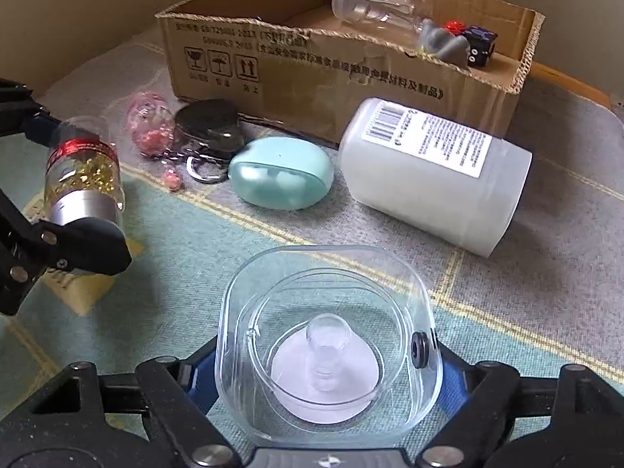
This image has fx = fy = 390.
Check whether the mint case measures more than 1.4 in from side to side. yes
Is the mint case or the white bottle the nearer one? the white bottle
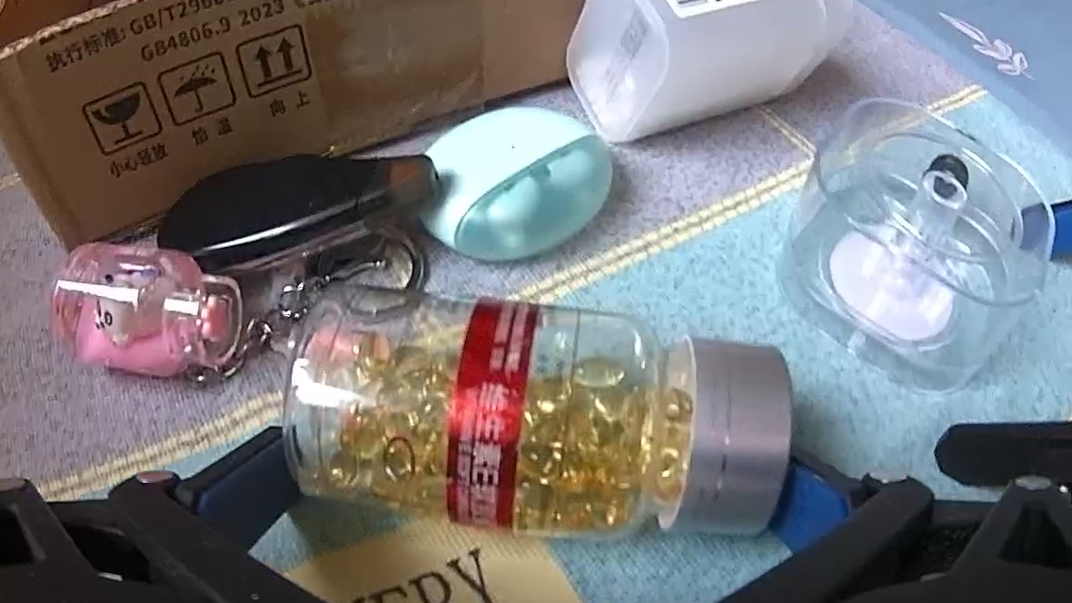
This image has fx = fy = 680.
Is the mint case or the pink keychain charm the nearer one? the pink keychain charm
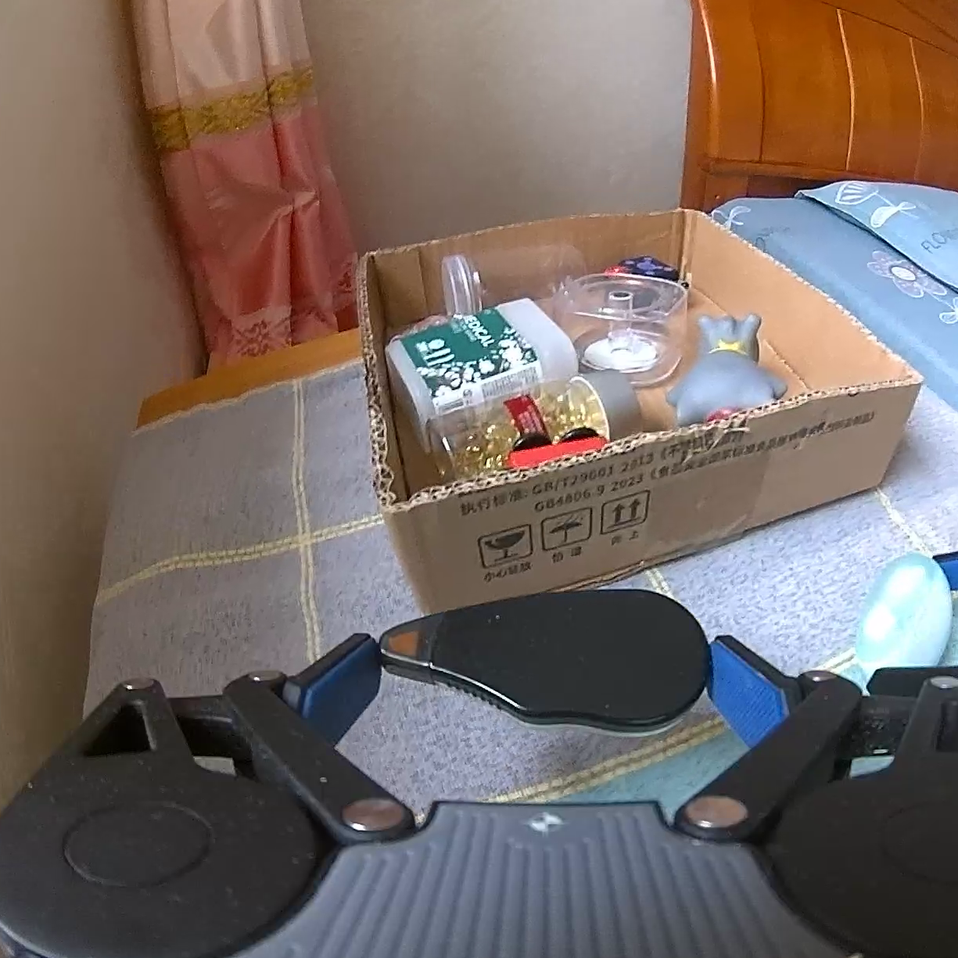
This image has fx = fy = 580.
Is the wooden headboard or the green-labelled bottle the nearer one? the green-labelled bottle
